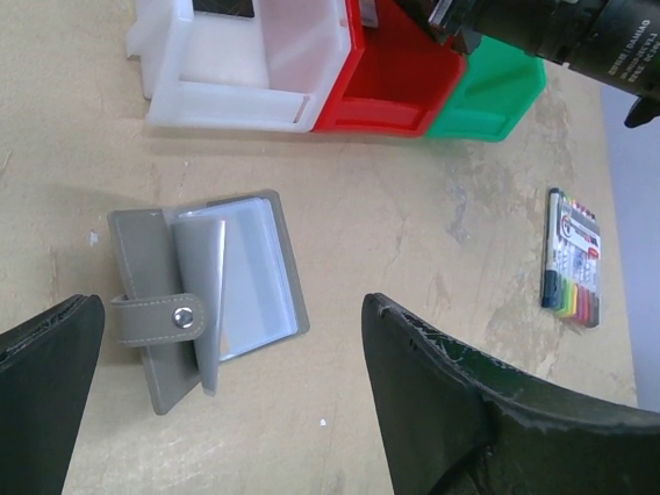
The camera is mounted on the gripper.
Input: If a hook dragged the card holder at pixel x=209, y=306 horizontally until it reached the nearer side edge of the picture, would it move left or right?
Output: left
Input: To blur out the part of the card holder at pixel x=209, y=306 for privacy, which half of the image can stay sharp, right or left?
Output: right
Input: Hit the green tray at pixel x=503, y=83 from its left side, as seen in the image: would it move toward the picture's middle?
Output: no
